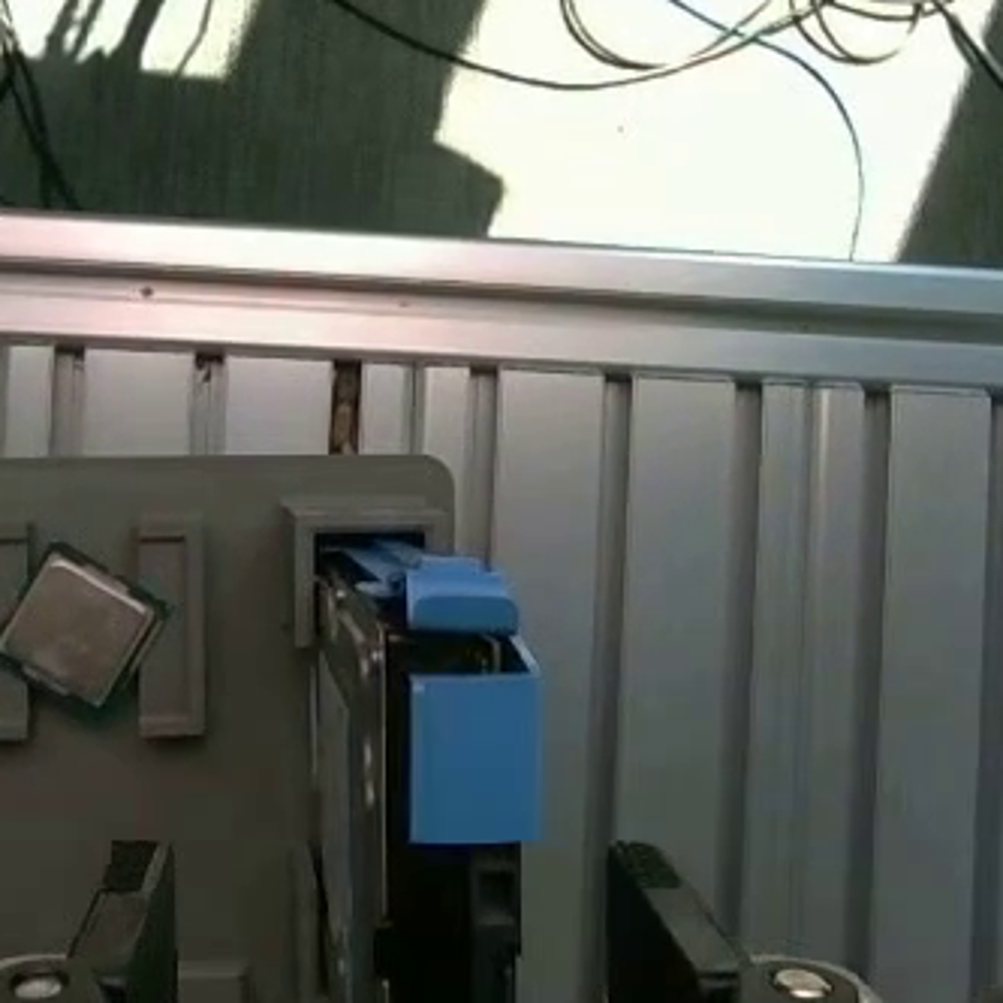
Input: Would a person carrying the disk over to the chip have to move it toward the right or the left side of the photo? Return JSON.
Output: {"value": "left"}
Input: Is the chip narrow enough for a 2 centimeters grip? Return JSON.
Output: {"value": false}
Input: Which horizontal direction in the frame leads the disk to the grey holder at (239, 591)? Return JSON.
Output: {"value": "left"}
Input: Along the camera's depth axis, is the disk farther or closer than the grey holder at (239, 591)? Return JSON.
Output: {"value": "closer"}
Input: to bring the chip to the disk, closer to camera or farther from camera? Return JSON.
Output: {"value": "closer"}
